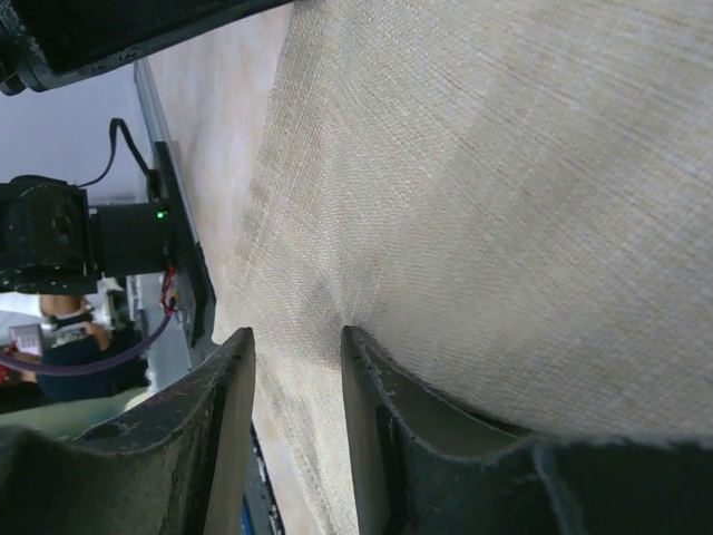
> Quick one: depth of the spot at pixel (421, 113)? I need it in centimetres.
About 11.4 cm
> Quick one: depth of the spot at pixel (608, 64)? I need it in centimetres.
About 7.4 cm
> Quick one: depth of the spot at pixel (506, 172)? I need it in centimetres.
About 9.4 cm
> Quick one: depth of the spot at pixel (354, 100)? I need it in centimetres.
About 13.9 cm
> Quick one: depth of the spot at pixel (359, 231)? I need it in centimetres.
About 14.6 cm
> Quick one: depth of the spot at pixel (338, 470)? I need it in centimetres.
About 17.6 cm
